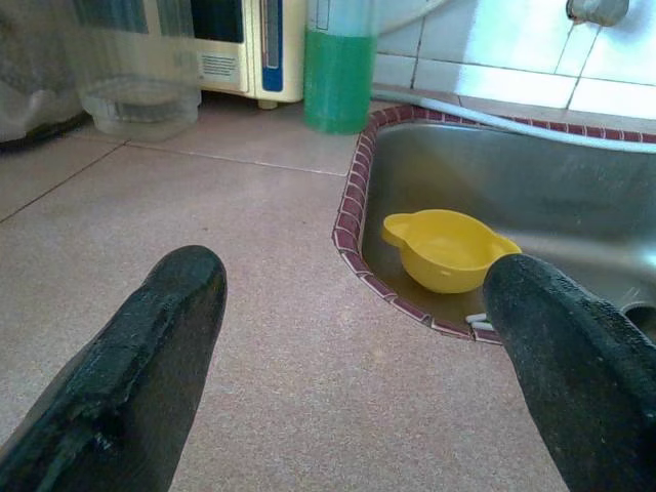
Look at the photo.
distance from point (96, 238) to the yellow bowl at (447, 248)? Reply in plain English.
The distance is about 331 mm.

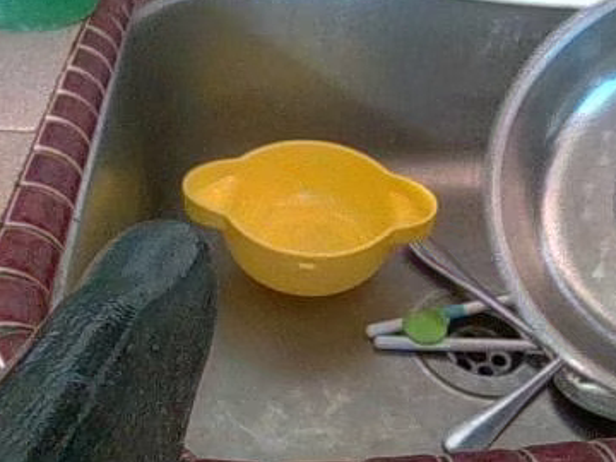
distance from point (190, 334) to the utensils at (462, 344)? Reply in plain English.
The distance is about 316 mm.

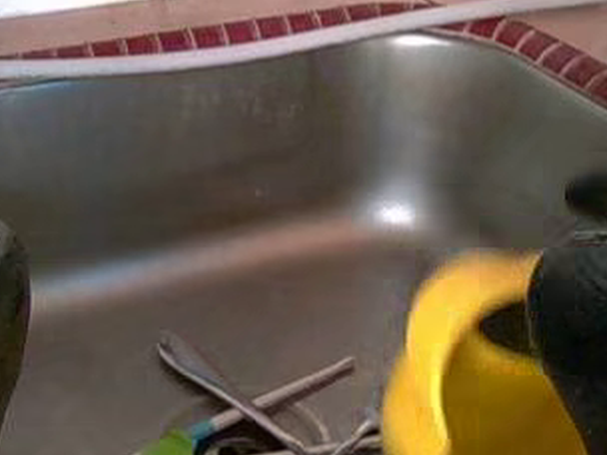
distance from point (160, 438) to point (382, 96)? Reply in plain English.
The distance is about 235 mm.

